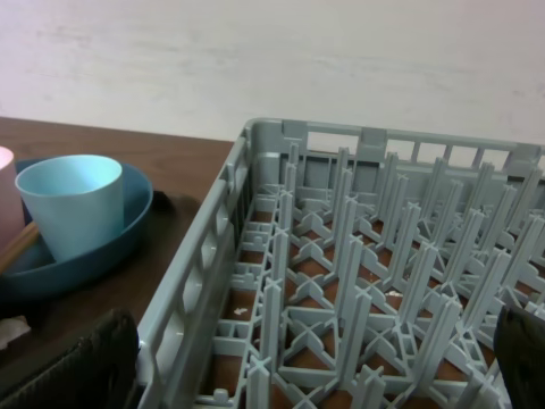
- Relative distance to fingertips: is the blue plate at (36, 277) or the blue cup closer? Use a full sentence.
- Of the blue plate and the blue cup, the one the claw is nearest to is the blue plate.
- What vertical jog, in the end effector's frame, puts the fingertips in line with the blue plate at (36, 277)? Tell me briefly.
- You'd move 88 mm down.
